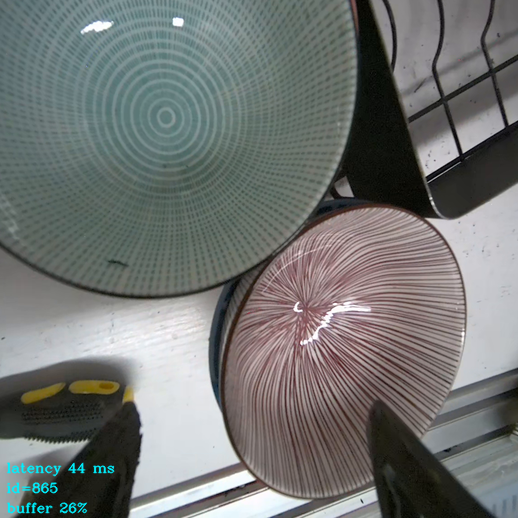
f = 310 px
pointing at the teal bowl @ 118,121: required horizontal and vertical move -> Go 49 millimeters left and 73 millimeters up.
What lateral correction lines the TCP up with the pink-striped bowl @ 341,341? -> About 50 millimeters right, I think.
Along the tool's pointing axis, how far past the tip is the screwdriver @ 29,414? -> 33 millimeters along the approach axis.
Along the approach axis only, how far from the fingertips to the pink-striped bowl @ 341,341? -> The pink-striped bowl @ 341,341 is 64 millimeters ahead.
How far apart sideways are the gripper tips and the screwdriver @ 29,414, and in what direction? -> 102 millimeters left, approximately.
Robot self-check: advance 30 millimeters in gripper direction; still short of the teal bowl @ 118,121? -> yes
